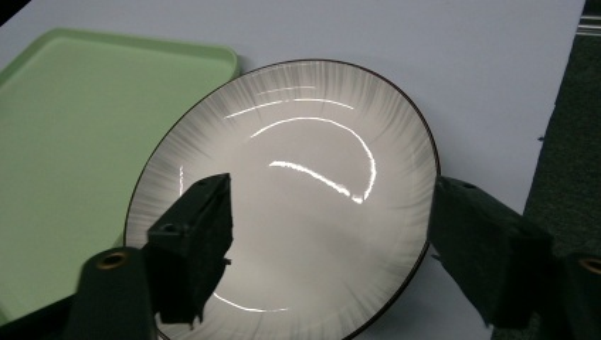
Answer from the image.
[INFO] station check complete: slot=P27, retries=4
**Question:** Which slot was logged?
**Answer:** The logged slot is P27.

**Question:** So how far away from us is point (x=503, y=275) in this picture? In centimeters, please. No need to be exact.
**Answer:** 7

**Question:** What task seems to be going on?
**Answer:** The gripper seems to be reaching for or holding a round dish.

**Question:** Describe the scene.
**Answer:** A shiny, pale round plate with a dark rim and radiating streaks sits between two black gripper fingers. A light green tray with rounded corners lies to the left, partly under or behind the plate. Both are on a pale surface, with a dark green textured area at the right edge.

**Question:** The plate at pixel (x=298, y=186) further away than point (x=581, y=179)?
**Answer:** no

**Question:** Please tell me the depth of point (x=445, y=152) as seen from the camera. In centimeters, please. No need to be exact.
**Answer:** 18

